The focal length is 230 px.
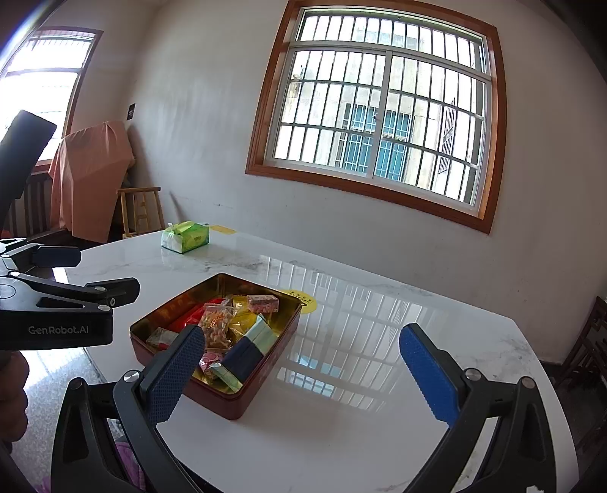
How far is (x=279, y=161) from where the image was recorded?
57.02 inches

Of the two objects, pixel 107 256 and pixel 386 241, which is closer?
pixel 107 256

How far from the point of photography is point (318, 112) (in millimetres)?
1360

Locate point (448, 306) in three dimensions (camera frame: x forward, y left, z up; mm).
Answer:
(578, -426, -144)

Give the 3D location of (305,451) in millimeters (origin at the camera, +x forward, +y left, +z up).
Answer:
(186, -4, -205)

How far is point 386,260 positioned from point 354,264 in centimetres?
18.3

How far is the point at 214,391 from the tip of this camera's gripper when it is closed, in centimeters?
14.7

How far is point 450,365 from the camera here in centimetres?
6.9

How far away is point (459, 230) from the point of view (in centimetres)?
105.7

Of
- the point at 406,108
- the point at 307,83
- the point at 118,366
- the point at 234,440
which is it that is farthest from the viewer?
the point at 307,83

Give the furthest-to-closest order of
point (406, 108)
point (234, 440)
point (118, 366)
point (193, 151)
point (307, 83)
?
point (193, 151) → point (307, 83) → point (406, 108) → point (118, 366) → point (234, 440)

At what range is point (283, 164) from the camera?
4.595 feet

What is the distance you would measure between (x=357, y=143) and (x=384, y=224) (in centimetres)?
56.8

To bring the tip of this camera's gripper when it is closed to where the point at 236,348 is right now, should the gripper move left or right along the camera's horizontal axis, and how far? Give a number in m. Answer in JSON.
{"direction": "left", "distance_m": 0.082}

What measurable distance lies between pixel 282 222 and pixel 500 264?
53.41 inches

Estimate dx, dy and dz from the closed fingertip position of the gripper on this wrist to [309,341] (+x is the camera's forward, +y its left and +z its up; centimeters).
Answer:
(24.3, -1.1, -10.3)

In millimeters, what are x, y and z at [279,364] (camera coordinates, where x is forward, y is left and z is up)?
(310, 34, -153)

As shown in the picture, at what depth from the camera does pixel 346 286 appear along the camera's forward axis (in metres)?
0.60

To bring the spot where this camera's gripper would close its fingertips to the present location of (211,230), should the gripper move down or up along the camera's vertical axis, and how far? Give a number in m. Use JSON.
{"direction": "up", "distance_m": 0.140}

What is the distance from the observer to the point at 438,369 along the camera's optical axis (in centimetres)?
6.9

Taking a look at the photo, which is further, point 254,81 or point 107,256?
point 254,81

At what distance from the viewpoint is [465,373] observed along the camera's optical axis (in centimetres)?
6.3

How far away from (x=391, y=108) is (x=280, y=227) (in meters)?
1.06

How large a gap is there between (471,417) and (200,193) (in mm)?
1823

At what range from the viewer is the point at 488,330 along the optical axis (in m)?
0.47

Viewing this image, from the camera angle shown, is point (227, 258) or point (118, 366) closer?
point (118, 366)

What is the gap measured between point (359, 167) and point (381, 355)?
126.8 centimetres
